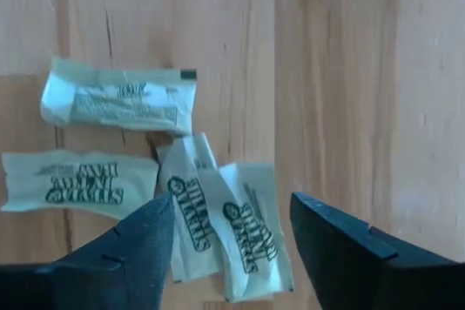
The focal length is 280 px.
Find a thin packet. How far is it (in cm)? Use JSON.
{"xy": [98, 183], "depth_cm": 12.0}
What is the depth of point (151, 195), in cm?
12.1
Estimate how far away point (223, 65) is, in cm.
12.2
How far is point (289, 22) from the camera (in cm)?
12.1
